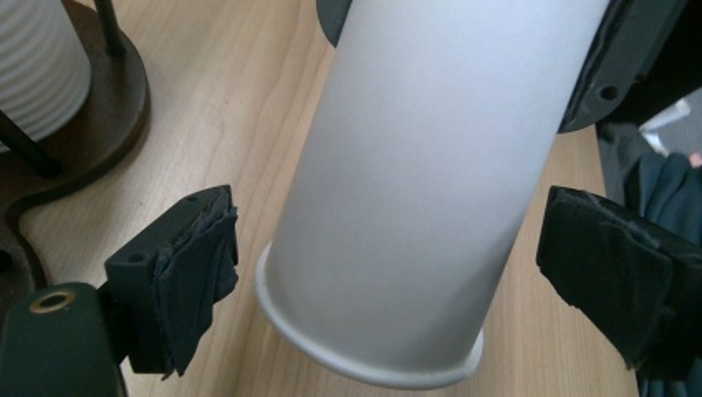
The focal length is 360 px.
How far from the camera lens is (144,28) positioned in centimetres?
19.0

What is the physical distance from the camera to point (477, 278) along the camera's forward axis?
0.254 feet

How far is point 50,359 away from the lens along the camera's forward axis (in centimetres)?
4.5

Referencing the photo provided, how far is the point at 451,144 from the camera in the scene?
6.4 cm

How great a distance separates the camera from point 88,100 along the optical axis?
0.506 ft

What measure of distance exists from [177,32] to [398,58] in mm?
180

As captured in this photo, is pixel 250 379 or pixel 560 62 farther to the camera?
pixel 250 379

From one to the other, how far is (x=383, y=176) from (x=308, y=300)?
33 millimetres

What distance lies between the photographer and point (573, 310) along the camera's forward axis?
20.4cm

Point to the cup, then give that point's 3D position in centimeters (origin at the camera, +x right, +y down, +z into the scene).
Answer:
(429,182), at (1.5, -0.3, 6.5)

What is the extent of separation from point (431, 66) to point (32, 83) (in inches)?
5.60

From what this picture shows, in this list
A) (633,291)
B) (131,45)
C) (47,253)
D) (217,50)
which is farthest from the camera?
(217,50)

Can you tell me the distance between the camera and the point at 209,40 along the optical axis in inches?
7.85

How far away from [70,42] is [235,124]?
72mm

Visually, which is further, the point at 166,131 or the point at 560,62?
the point at 166,131

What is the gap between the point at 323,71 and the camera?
21.6 centimetres

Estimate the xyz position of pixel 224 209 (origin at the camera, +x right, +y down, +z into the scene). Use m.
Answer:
(-0.029, 0.003, 0.082)

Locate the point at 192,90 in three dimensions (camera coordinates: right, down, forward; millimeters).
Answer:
(-81, -56, 184)
